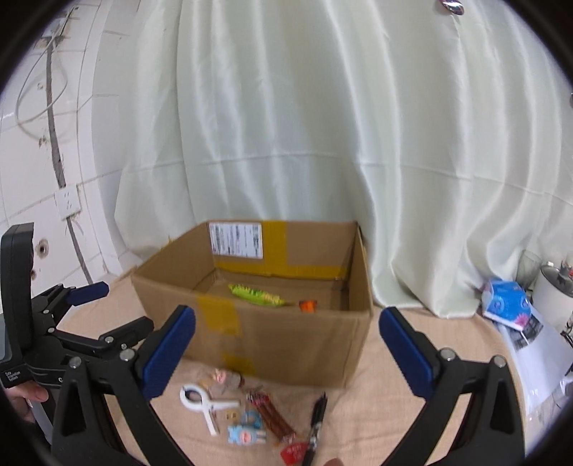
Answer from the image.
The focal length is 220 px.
Q: Is point [124, 243] or point [437, 176] the nearer one?
A: point [437, 176]
Q: Is point [108, 271] or point [341, 377] the nearer one?
A: point [341, 377]
Q: Find the distance between point [173, 305] and point [124, 243]. I need it in inches. Round it.
A: 18
Q: How much distance separates the camera from point [232, 351]? I need it in inches. Round it.
A: 11
